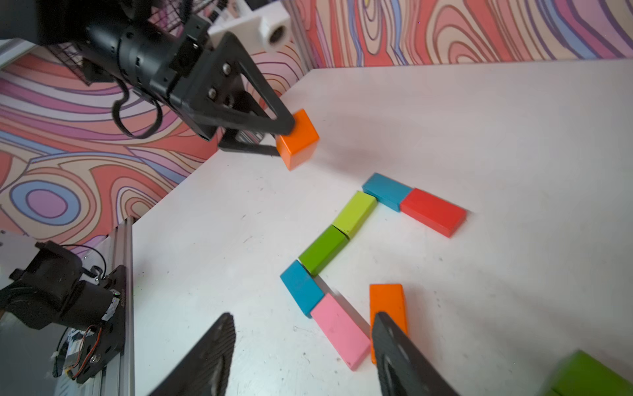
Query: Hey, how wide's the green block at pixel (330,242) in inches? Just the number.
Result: 1.2
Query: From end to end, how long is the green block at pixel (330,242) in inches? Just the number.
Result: 2.4
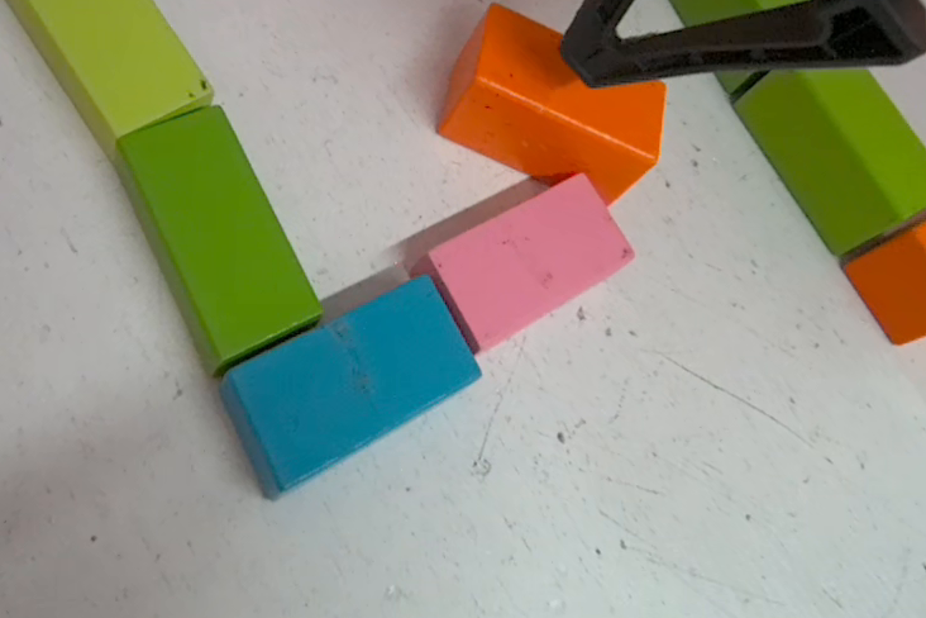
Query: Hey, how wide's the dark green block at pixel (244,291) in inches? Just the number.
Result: 1.2
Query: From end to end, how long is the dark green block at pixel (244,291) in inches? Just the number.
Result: 2.4
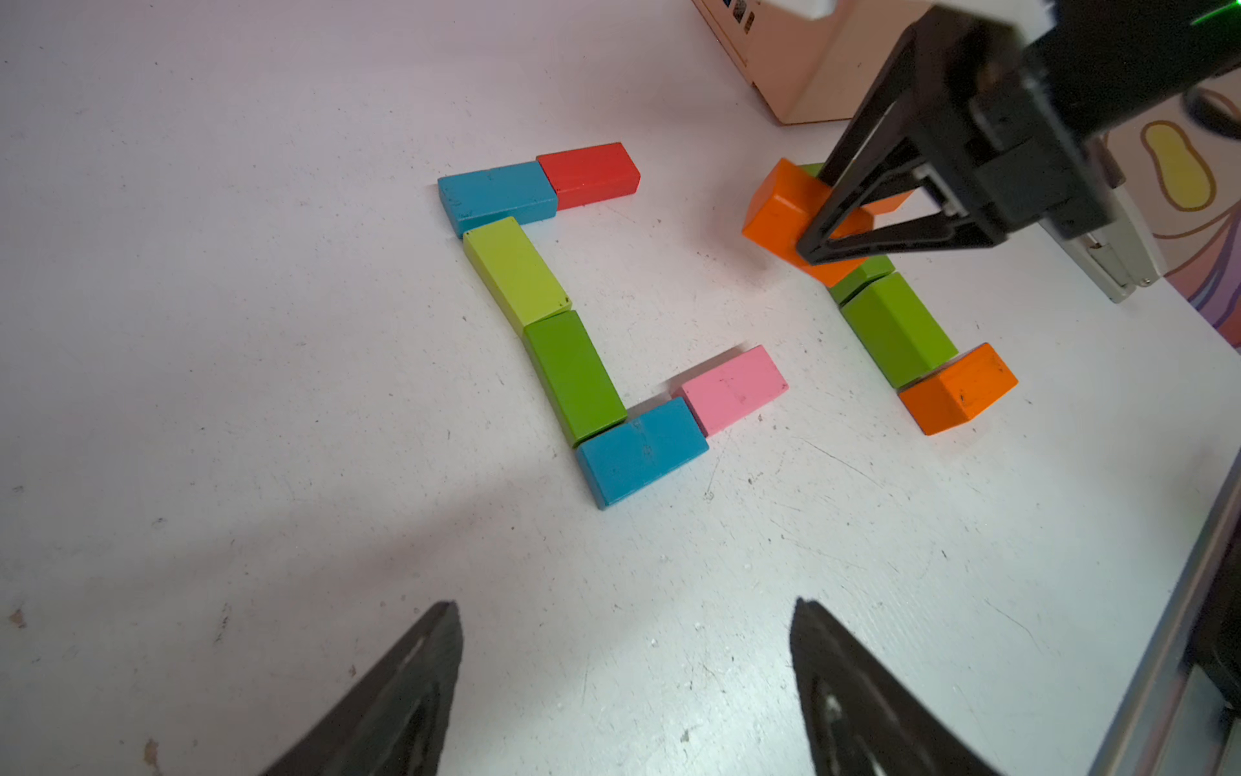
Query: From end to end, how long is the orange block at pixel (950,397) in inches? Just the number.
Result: 2.5
